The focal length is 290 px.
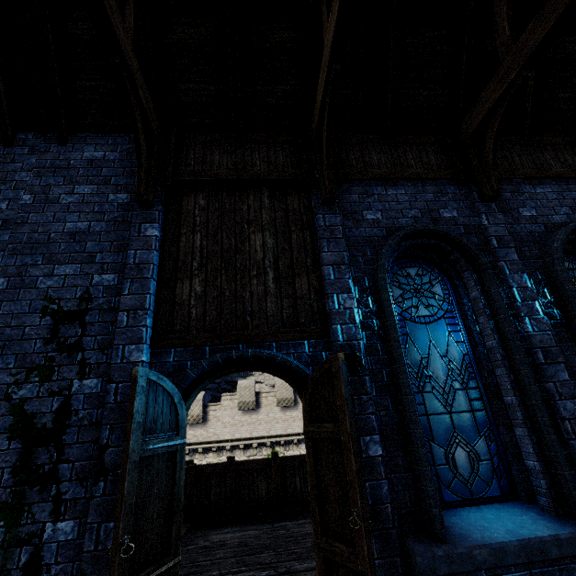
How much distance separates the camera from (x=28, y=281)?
13.9ft

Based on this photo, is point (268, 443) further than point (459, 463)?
Yes

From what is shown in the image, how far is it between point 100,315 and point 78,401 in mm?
1133

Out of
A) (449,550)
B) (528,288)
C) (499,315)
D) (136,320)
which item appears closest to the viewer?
(449,550)

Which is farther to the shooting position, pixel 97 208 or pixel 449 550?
pixel 97 208

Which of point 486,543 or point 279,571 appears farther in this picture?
point 279,571

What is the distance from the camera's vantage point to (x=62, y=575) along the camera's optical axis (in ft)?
10.0

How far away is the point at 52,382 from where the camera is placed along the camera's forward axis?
12.3ft

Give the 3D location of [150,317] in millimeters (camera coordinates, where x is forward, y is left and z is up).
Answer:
(4149, 1947, -417)

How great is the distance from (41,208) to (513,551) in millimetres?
7729

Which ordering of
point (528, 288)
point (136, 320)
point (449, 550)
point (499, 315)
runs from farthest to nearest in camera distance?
point (528, 288)
point (499, 315)
point (136, 320)
point (449, 550)

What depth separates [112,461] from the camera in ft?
11.2

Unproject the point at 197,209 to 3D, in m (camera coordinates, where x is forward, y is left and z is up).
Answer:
(5.03, 1.54, 1.33)

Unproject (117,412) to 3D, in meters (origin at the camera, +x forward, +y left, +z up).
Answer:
(3.62, 2.11, -1.53)

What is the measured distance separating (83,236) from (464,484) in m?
6.63

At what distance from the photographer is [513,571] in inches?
133

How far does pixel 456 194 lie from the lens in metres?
5.52

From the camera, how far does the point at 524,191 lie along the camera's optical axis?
568 centimetres

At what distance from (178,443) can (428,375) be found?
3684 millimetres

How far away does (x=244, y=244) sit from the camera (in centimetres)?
483

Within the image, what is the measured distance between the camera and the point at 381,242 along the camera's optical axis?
4.97m

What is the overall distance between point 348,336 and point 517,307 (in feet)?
9.19

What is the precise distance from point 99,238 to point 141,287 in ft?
3.85
